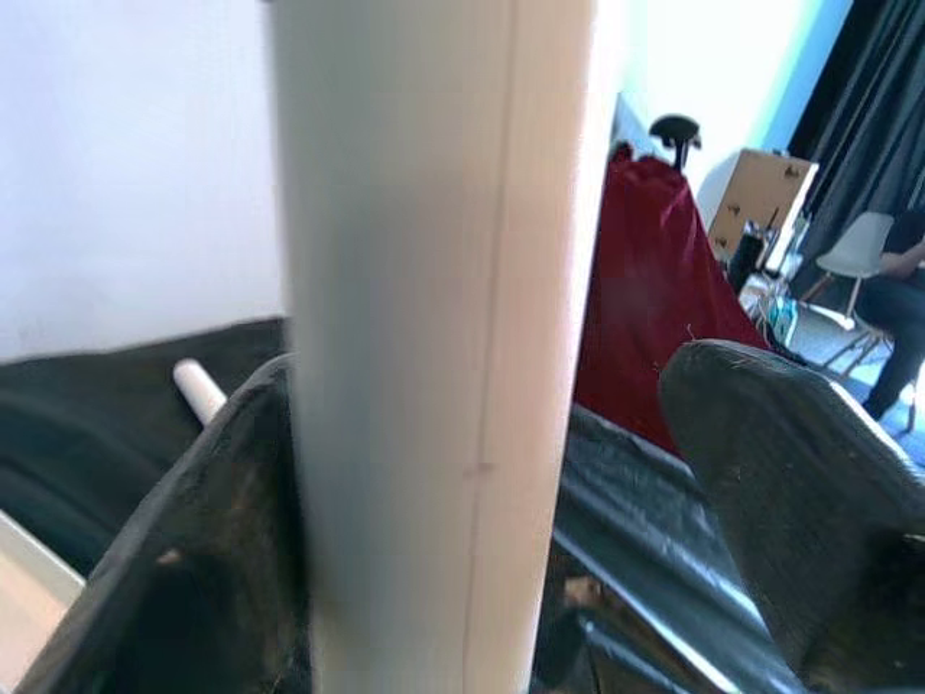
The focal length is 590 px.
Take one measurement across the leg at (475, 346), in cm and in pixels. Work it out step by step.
True size ≈ 3.1 cm
Edges: (292, 346), (577, 346)
Size in the image = 577 - 292 = 285 px
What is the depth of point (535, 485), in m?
0.065
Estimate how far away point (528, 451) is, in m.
0.062
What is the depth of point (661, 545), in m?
0.567
